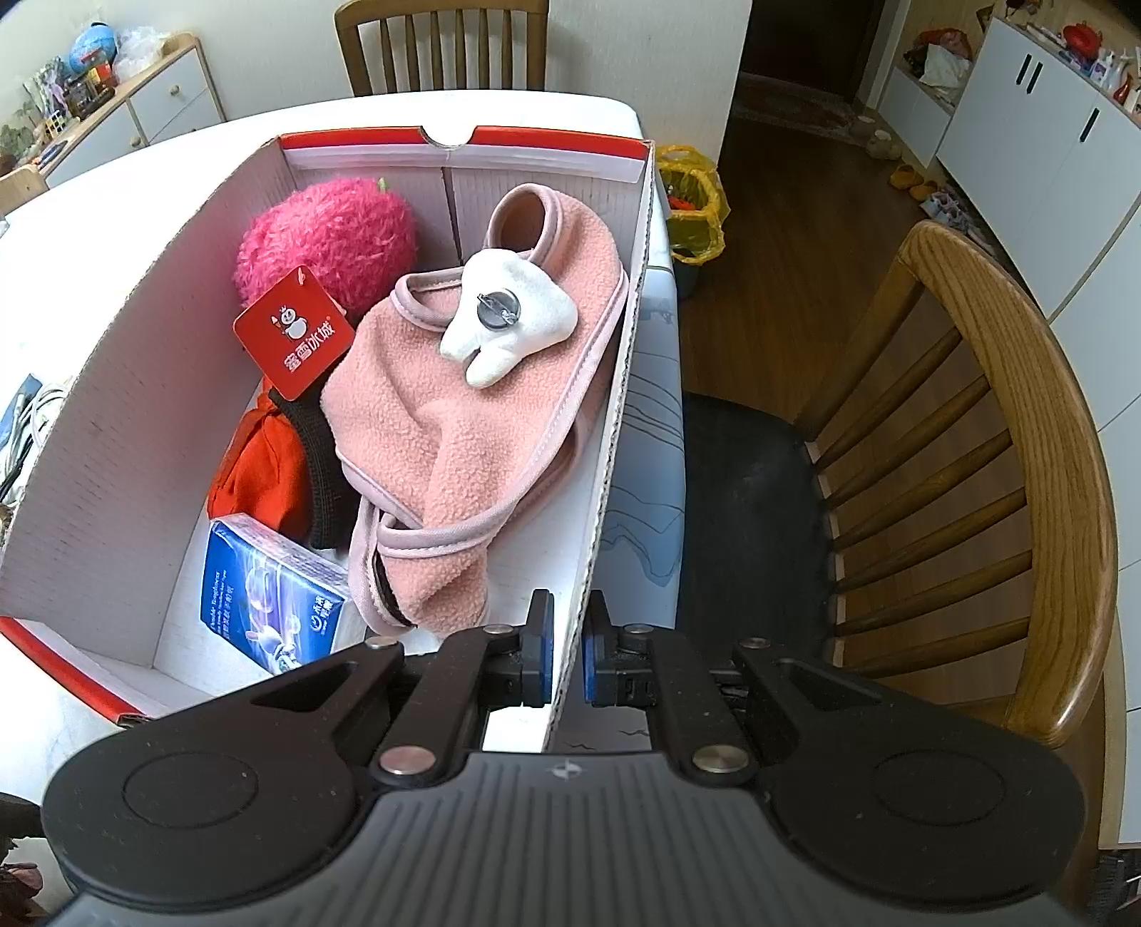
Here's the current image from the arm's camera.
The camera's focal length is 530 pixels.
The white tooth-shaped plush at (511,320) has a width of 5 cm.
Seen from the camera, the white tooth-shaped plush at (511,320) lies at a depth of 21 cm.
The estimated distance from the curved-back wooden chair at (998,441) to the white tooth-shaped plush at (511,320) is 41 cm.
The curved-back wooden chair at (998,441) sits 34 cm from the camera.
